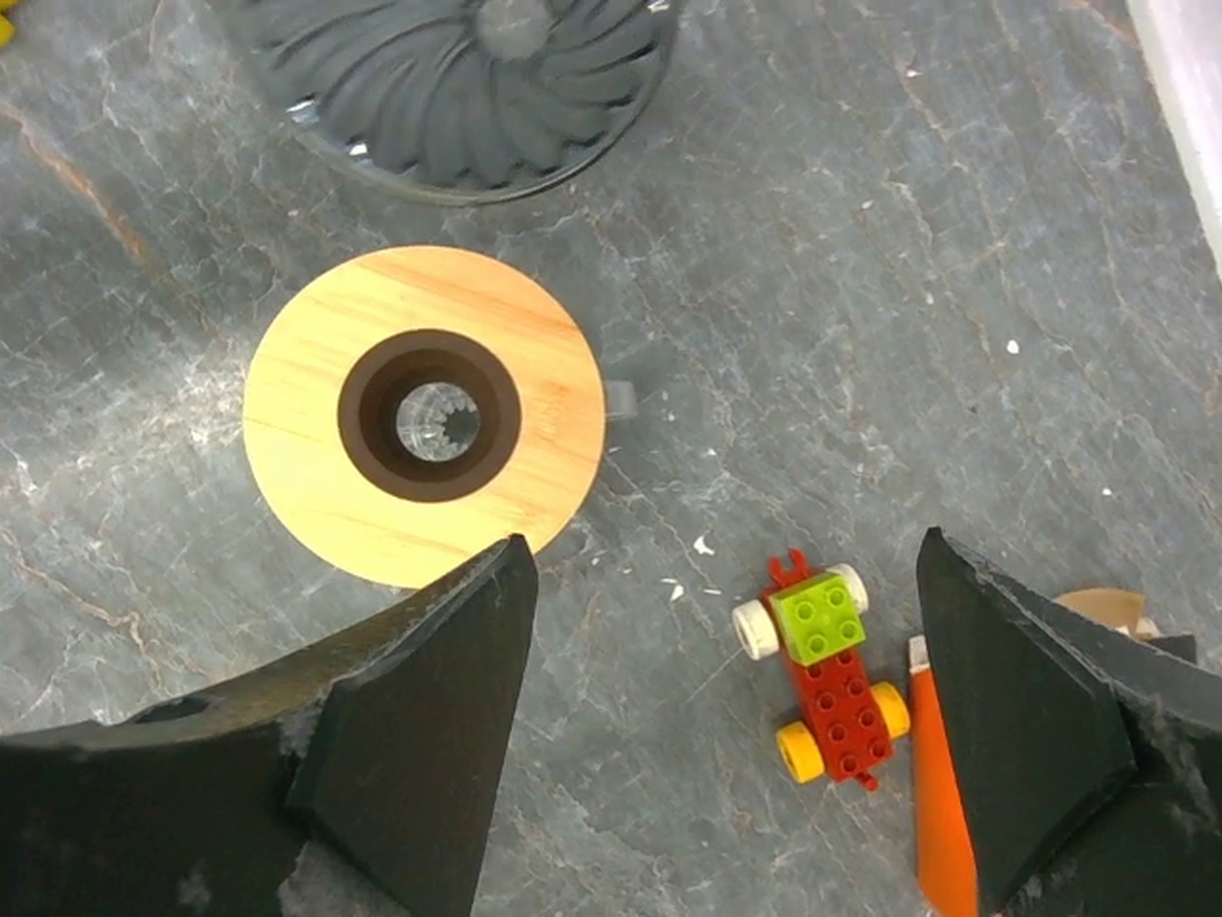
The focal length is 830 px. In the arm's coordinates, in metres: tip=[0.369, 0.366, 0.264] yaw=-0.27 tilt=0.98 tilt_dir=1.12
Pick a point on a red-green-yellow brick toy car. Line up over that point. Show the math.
Red-green-yellow brick toy car: pixel (827, 677)
Spot straight below the gripper: (592, 534)
Gap right in the picture ≈ 0.107 m
Gap up in the picture ≈ -0.067 m
Picture right, in the arm's axes = (cos(yaw), sin(yaw)) = (cos(-0.27), sin(-0.27)) = (0.964, -0.267)
Picture up, in the arm's axes = (-sin(yaw), cos(yaw)) = (0.267, 0.964)
Move = gap right · picture right + gap up · picture up = 0.107 · (0.964, -0.267) + (-0.067) · (0.267, 0.964) = (0.085, -0.093) m
Goal = tip + move = (0.369, 0.366) + (0.085, -0.093) = (0.454, 0.273) m
Distance to move = √(0.085² + (-0.093)²) = 0.126 m
Already lined up (within 0.02 m)? 0.126 ≥ 0.02, so no
